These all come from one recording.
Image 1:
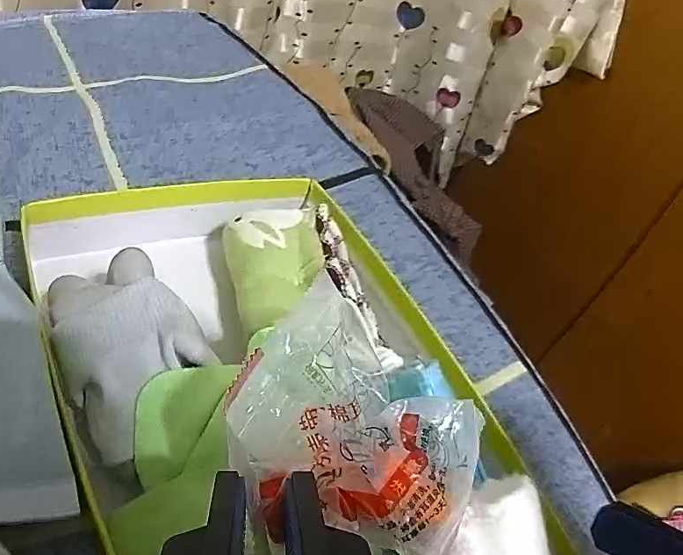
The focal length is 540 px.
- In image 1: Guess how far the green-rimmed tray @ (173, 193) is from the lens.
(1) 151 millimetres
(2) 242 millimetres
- (2)
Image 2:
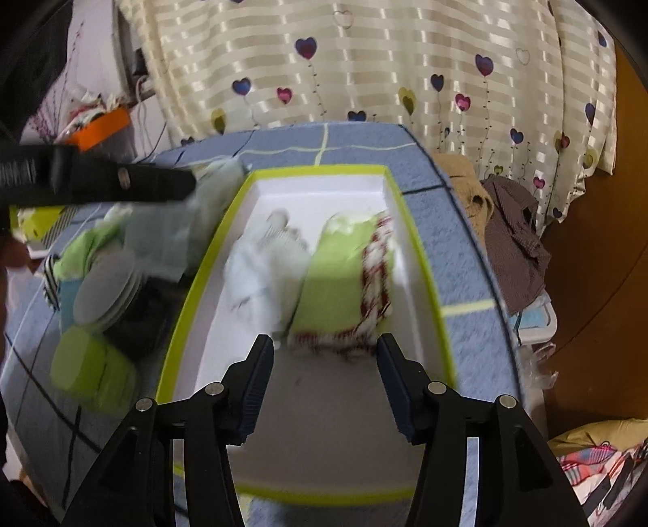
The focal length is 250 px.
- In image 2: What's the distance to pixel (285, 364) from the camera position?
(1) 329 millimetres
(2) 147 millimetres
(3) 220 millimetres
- (2)
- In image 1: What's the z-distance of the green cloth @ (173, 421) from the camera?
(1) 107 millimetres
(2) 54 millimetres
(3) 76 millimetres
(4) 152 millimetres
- (4)
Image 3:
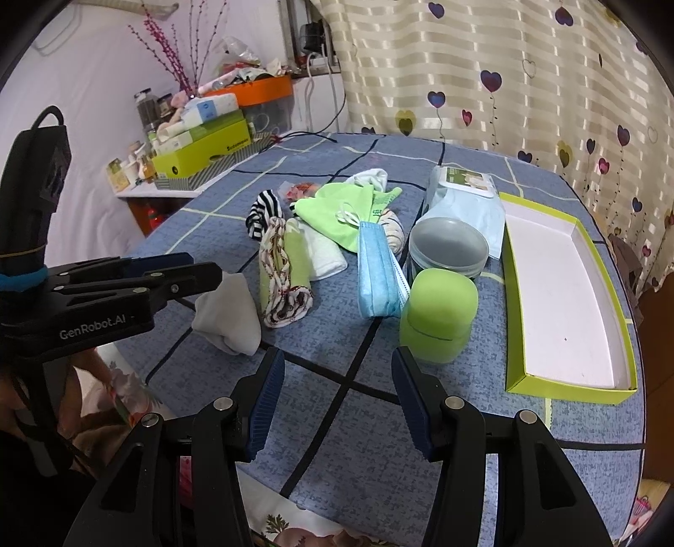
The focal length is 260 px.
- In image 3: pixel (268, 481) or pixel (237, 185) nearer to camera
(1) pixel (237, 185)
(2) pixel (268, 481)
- (2)
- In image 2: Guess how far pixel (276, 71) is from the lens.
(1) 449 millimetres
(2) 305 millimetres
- (1)
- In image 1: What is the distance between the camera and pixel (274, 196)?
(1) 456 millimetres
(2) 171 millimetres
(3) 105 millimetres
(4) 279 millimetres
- (4)
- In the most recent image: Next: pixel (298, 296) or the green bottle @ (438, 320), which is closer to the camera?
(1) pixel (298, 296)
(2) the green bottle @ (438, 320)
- (2)
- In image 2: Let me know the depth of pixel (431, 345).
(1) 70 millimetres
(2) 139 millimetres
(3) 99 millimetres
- (2)
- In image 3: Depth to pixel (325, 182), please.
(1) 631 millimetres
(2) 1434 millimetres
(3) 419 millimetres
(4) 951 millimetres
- (3)
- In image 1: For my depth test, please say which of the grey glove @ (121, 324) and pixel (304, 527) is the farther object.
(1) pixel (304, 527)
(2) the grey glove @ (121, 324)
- (2)
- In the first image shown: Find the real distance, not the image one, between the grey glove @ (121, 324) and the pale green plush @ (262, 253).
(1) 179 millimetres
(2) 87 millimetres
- (2)
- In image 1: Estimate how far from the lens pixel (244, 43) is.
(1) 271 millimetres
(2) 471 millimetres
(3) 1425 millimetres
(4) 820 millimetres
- (2)
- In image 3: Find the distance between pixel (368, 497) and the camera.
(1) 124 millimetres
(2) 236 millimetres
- (1)
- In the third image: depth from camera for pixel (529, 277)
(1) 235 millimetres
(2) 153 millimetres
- (1)
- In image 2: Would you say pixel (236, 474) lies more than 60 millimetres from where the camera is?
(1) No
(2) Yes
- (2)
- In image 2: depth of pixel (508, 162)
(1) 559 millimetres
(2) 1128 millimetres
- (1)
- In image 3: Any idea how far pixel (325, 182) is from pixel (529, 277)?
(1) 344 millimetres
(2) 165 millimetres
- (1)
